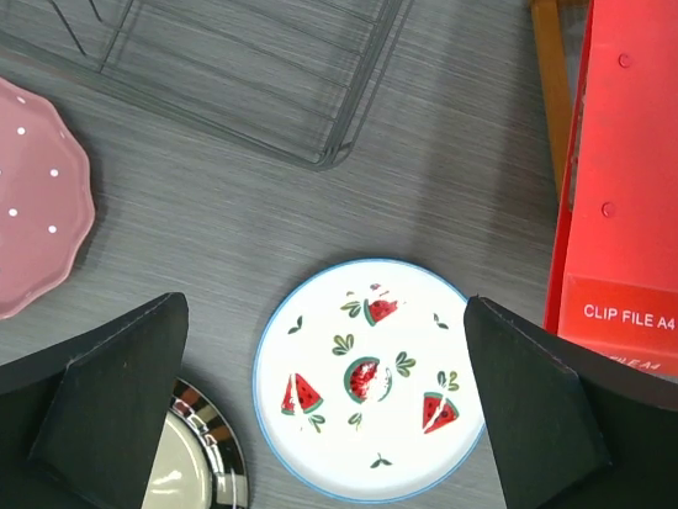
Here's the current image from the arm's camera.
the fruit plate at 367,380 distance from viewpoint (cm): 42.0
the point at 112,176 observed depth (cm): 40.2
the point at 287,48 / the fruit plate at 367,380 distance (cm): 29.7
